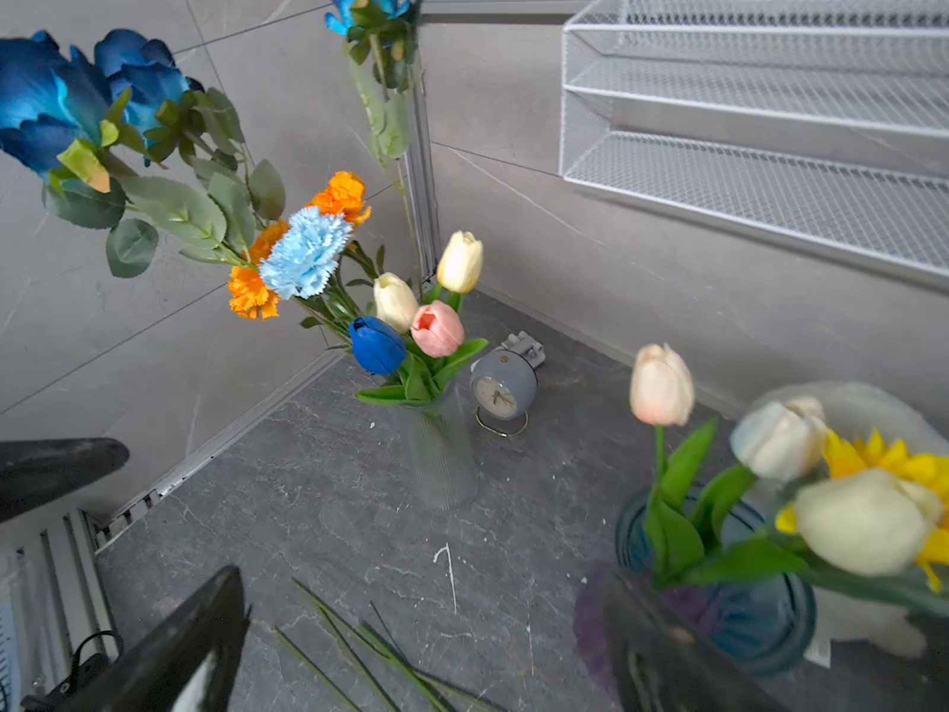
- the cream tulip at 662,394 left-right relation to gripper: right
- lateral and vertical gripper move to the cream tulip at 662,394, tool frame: 131 mm right, 31 mm down
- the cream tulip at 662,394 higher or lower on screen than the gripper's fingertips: higher
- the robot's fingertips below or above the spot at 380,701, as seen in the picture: above
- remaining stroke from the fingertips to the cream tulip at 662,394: 133 mm
